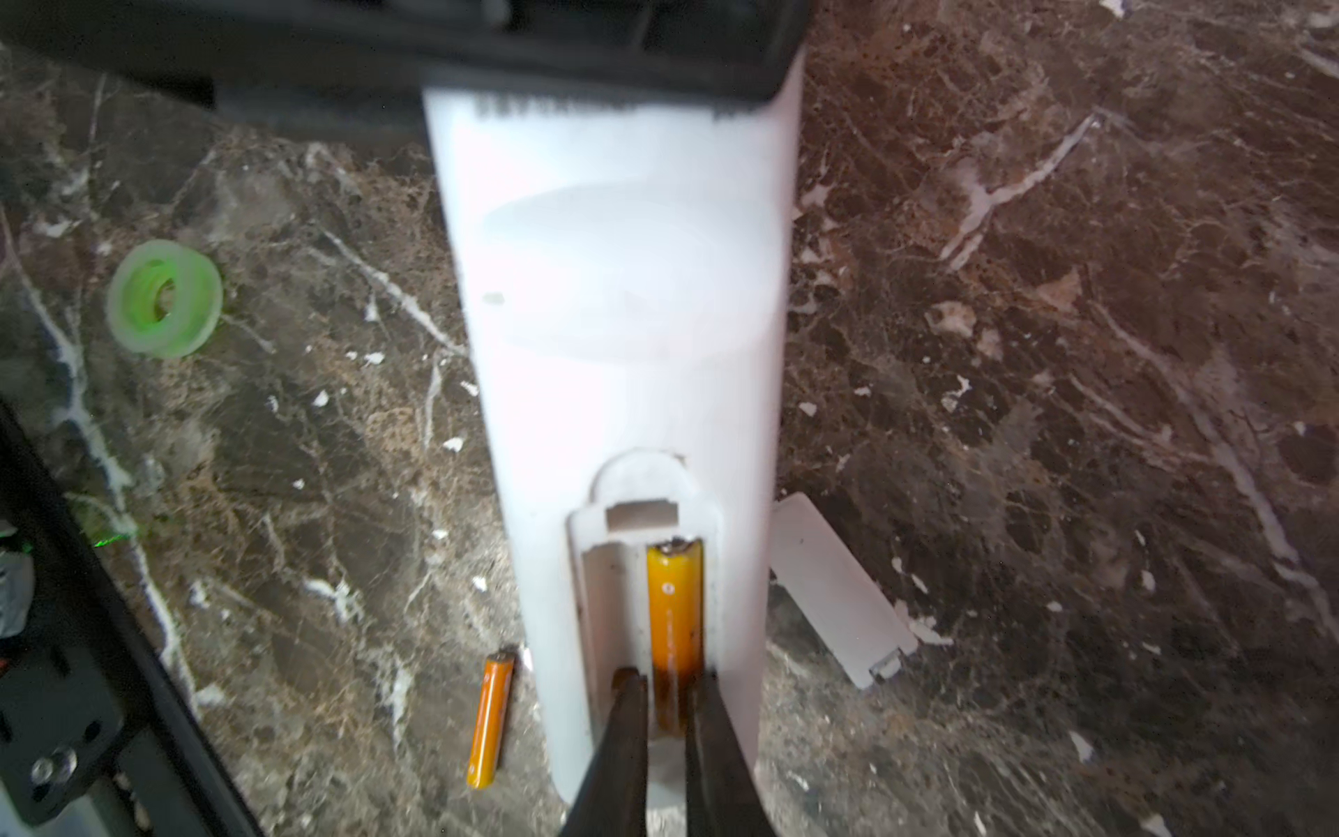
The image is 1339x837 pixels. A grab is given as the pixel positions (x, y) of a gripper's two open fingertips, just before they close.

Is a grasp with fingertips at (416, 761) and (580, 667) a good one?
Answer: No

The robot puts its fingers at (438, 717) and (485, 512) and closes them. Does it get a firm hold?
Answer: No

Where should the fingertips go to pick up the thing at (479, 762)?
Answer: [[479, 804], [510, 627]]

